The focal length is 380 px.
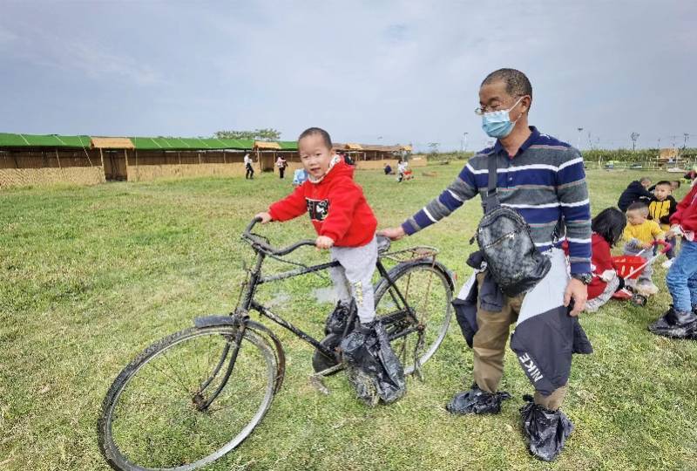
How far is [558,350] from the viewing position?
2438 millimetres

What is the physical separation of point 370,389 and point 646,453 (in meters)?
2.07

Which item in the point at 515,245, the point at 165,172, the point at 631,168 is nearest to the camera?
the point at 515,245

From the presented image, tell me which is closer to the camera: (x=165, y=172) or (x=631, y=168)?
(x=165, y=172)

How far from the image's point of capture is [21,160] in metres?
25.1

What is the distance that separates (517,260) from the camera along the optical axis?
238cm

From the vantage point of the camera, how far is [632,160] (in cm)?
6231

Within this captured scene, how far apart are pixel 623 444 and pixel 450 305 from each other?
178 cm

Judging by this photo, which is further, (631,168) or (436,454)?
(631,168)

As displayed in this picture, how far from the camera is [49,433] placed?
118 inches

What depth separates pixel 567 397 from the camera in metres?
3.43

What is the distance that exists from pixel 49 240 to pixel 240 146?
29796 millimetres

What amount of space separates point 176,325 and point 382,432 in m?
3.01

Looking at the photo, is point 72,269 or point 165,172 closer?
point 72,269

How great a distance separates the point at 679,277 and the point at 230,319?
16.6 ft

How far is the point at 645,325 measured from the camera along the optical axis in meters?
4.86

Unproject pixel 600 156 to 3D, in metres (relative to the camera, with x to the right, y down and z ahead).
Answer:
(39.85, -12.46, 60.34)

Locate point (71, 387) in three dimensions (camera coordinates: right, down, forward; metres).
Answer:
(-2.58, 1.42, 3.56)

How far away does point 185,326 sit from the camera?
4.77 metres

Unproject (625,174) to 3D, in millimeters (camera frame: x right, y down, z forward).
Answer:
(25838, -5719, 35562)

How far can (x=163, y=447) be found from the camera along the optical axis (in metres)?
2.84

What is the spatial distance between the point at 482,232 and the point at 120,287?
5.71m

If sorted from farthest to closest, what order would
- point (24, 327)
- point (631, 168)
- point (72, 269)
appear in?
point (631, 168)
point (72, 269)
point (24, 327)
